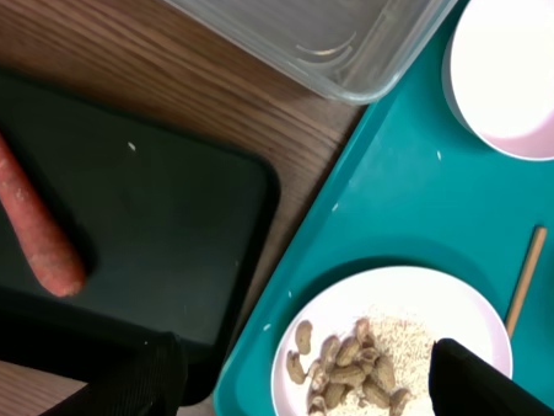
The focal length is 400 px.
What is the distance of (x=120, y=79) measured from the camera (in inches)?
11.06

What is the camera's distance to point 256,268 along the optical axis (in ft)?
0.979

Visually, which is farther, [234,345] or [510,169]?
[234,345]

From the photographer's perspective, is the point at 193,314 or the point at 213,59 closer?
the point at 213,59

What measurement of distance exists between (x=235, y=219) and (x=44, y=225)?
0.126 m

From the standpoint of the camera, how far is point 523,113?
0.880 feet

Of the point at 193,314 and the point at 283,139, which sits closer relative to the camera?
the point at 283,139

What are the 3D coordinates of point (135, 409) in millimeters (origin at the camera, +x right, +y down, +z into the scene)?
(-25, 36, 72)

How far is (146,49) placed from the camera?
0.277 m

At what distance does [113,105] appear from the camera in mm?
284

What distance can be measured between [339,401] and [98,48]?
30.8cm

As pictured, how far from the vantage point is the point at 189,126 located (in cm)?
28.6

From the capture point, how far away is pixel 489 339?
0.294 meters

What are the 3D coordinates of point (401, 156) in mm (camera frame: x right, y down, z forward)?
(90, -37, 283)

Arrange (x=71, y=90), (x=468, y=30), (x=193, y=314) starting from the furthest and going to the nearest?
1. (x=193, y=314)
2. (x=71, y=90)
3. (x=468, y=30)

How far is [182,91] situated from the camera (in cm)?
28.2

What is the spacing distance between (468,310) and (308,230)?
0.137m

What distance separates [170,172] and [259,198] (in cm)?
6.6

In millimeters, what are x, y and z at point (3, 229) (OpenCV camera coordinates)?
(-195, 16, 300)

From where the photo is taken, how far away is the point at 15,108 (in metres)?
0.283

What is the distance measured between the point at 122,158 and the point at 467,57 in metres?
0.247

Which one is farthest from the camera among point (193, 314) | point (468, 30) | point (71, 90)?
point (193, 314)

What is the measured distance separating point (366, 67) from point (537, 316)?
0.240 metres
